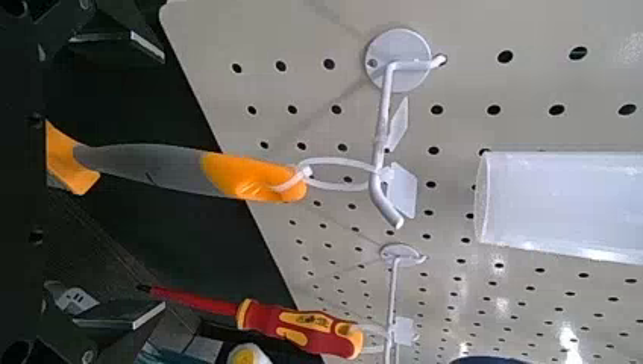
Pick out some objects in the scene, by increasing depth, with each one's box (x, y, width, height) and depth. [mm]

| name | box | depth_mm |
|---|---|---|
| clear plastic tube | [475, 152, 168, 112] | 86 |
| orange and gray tool | [45, 121, 261, 81] | 145 |
| white metal hook | [365, 29, 82, 200] | 162 |
| orange and gray tool | [136, 285, 228, 74] | 245 |
| white metal hook | [381, 244, 45, 120] | 286 |

